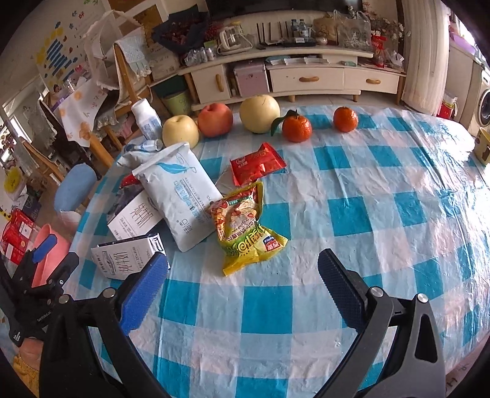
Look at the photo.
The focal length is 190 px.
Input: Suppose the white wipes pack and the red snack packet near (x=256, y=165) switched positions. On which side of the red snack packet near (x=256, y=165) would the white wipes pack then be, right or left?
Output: Right
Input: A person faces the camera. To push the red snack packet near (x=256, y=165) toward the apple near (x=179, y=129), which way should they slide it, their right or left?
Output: Right
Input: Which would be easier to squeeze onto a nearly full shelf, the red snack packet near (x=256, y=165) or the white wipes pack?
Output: The red snack packet
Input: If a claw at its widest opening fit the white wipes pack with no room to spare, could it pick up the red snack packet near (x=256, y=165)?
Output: Yes
